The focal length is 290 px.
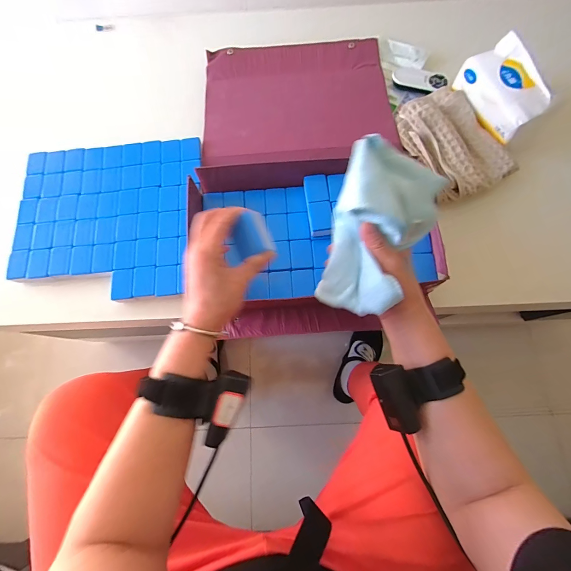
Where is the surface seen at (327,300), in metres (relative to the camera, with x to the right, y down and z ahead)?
(0.050, 0.018, 0.341)

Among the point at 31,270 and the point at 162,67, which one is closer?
the point at 31,270

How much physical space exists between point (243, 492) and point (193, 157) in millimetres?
800

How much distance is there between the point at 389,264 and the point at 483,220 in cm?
52.8

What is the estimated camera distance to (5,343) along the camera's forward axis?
98.1 cm

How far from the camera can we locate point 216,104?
58.5 centimetres

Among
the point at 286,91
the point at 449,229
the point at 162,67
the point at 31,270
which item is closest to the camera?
the point at 31,270

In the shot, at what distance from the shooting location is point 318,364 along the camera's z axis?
1.624 metres

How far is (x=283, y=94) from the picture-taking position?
0.570 meters

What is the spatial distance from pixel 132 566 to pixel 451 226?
887 millimetres

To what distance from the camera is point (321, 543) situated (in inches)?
12.38

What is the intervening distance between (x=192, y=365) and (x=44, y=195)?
1.588ft

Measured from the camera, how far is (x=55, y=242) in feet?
1.620

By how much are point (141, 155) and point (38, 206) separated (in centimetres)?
19.9

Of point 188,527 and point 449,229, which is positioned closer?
point 188,527

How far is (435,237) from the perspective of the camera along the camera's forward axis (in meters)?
0.433

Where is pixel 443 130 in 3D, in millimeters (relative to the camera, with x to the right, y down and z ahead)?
(288, -282, 525)

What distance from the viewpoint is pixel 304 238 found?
0.479m

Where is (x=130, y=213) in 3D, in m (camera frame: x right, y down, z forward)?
(-0.271, -0.125, 0.505)

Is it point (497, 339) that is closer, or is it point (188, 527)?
point (188, 527)

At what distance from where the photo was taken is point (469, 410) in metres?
0.300

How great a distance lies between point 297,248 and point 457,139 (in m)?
0.358

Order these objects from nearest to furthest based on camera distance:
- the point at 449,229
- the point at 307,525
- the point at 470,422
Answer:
the point at 470,422 < the point at 307,525 < the point at 449,229
